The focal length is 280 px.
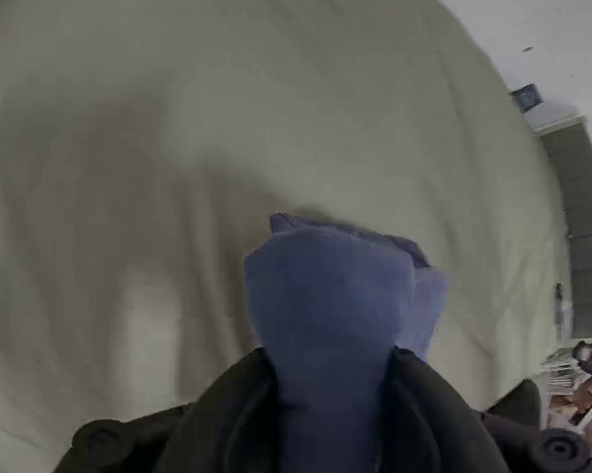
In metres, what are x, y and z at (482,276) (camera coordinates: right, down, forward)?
(0.266, 0.061, 0.333)

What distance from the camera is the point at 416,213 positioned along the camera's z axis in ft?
0.857

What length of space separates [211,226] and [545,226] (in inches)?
41.04

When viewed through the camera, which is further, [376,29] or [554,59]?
[554,59]

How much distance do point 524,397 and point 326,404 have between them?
2.423 feet

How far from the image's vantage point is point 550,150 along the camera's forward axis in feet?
3.239

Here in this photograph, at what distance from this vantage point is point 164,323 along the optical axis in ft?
0.451

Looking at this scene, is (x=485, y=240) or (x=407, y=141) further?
(x=485, y=240)

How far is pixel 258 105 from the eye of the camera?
0.185 metres

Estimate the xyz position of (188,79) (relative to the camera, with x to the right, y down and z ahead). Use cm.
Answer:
(-7.7, -10.5, 16.0)

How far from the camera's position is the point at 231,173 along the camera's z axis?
0.557ft

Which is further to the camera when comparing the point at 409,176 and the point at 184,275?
the point at 409,176

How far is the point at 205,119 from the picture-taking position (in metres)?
0.164

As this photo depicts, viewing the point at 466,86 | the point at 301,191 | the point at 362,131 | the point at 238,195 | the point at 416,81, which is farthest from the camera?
the point at 466,86

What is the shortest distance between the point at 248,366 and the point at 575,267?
1468 millimetres

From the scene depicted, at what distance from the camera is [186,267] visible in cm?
14.9

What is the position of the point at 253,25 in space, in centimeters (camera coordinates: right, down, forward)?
(-4.4, -17.9, 19.1)

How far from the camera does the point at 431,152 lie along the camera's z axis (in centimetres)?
29.8

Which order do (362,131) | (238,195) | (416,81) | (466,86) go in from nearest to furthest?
(238,195) < (362,131) < (416,81) < (466,86)

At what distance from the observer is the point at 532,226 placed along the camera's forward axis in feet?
1.835

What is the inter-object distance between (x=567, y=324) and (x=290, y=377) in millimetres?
1378

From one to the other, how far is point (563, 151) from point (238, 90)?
1643 mm

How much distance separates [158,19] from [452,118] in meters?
0.410
